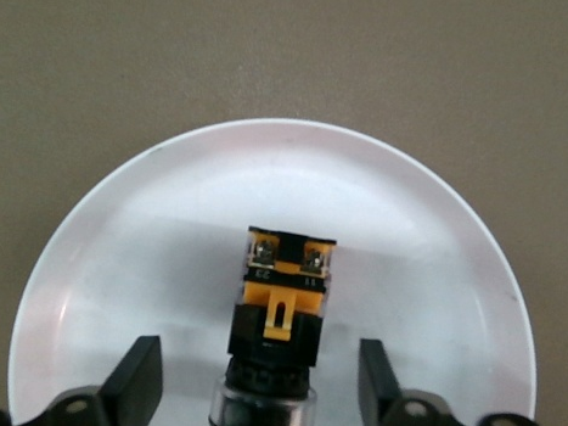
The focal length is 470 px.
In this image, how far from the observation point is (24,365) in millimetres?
171

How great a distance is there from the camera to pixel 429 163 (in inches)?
7.19

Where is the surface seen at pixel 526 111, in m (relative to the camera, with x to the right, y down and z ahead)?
(0.095, -0.040, 0.181)

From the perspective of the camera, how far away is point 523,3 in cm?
17.9

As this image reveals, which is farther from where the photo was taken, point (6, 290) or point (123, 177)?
point (6, 290)

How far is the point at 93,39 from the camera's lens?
183 millimetres

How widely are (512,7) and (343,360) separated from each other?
0.153 meters

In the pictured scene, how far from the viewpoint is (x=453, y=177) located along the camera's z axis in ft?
0.599

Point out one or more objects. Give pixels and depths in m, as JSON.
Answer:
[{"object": "plate", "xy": [133, 248], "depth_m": 0.177}, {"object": "switch", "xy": [279, 315], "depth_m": 0.149}]

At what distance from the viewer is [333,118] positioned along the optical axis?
0.183 m

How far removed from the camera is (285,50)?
0.182 meters

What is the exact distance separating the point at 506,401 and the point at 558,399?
3.3 cm

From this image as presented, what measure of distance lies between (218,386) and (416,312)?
0.077 metres

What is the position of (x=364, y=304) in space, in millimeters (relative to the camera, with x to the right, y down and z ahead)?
(30, 34, 178)

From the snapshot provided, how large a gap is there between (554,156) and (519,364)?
0.265 ft

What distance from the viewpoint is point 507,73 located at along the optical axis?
180mm
